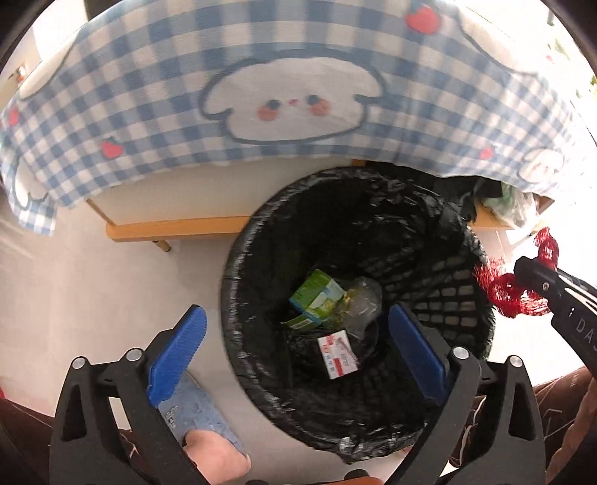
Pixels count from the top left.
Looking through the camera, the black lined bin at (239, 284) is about 187 millimeters away.
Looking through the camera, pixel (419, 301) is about 300 millimeters away.
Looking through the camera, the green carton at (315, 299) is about 373 millimeters away.
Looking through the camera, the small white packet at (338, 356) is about 291 millimeters away.
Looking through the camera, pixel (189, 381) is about 334 millimeters away.
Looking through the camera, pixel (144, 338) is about 396 millimeters away.
